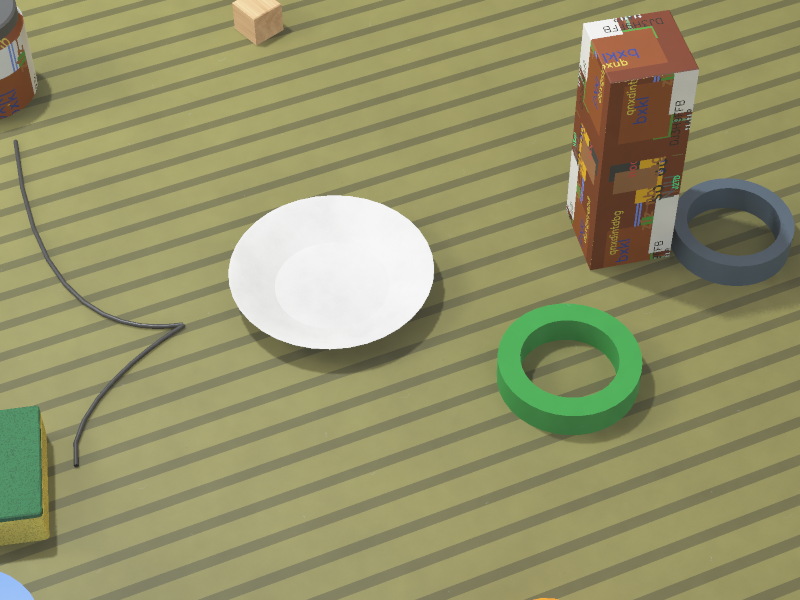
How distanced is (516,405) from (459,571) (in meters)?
0.147

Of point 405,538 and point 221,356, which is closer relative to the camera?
point 405,538

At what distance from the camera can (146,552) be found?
1259mm

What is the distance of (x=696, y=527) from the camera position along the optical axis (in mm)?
1268

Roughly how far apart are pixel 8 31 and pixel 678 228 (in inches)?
23.27

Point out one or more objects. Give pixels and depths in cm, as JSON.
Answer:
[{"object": "box", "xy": [630, 137], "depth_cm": 132.3}]

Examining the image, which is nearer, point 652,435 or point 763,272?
point 652,435

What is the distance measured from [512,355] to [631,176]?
167 millimetres

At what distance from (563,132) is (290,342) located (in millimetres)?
343

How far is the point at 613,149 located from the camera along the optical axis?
132.8 cm

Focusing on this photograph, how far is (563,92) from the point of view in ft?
5.153

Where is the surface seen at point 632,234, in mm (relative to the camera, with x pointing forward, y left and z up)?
(1408, -187, 53)

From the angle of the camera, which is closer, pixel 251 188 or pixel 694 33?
pixel 251 188

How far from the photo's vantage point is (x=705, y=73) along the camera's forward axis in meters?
1.585

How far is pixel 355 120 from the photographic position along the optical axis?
154.9 centimetres

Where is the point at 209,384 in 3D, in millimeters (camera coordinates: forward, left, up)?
(1358, 148, -65)

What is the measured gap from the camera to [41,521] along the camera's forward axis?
1.247 meters

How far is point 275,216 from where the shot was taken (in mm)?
1445
